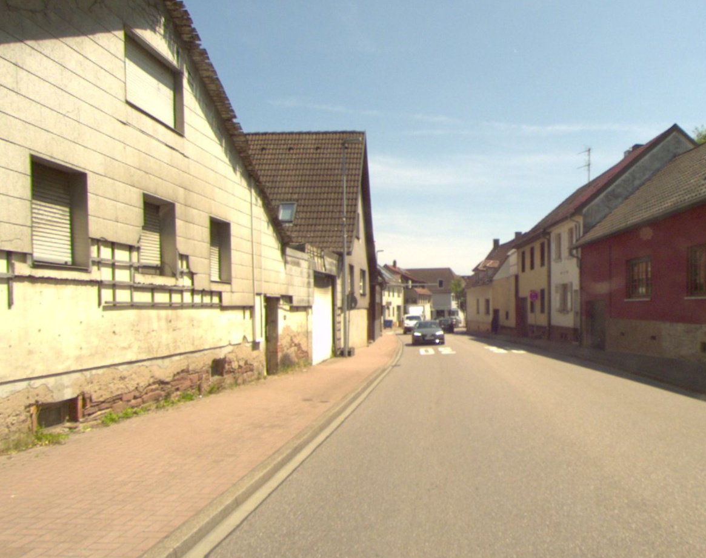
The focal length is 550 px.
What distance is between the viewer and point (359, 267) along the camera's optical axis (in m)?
25.4

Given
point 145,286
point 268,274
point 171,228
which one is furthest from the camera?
point 268,274

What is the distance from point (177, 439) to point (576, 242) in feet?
72.4

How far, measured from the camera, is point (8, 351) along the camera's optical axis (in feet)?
21.6

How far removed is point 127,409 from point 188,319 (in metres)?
2.08

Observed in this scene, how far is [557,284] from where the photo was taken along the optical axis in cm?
2798

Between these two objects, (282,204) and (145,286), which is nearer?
(145,286)

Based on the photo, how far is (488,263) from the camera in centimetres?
5206

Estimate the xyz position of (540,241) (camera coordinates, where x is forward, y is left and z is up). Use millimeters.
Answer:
(31800, -11424, 2301)

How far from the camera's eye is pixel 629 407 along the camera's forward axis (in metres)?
8.90

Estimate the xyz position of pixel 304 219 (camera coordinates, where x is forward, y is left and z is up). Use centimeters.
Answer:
(2321, 166, 232)

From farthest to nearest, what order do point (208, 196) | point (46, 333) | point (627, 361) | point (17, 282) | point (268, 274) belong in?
point (627, 361)
point (268, 274)
point (208, 196)
point (46, 333)
point (17, 282)

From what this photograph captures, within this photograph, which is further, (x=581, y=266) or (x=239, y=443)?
(x=581, y=266)

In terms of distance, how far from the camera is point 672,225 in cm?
1537

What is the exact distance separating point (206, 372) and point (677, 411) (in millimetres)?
8477

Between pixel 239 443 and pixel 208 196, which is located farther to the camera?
pixel 208 196

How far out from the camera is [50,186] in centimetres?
756

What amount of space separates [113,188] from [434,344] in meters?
23.3

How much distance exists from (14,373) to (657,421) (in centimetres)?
836

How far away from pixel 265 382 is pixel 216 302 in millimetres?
2982

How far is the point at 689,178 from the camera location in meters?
17.3

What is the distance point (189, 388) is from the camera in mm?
10191

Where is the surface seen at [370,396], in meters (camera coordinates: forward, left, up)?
(11.92, -0.48, -2.54)
